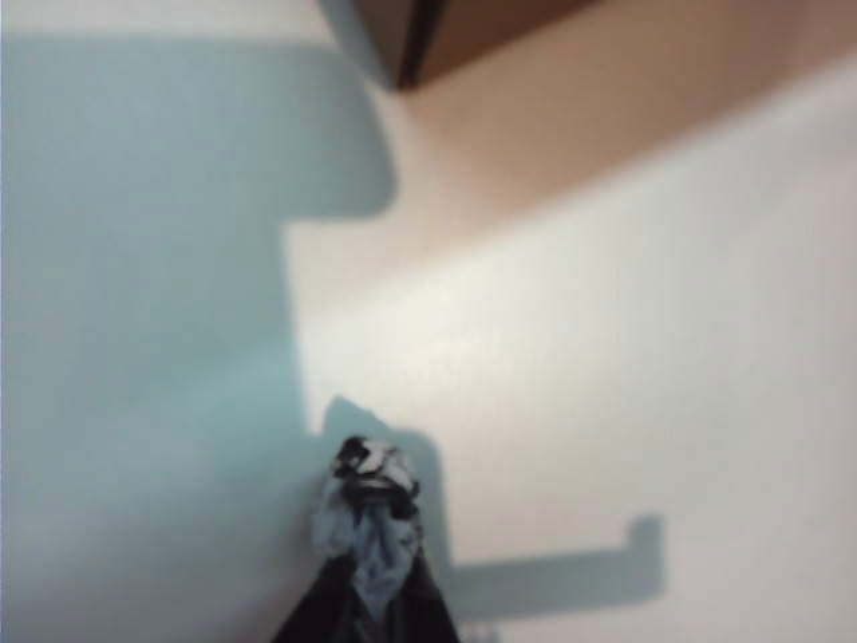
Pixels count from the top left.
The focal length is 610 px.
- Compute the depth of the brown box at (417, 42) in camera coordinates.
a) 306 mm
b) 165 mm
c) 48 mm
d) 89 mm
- d
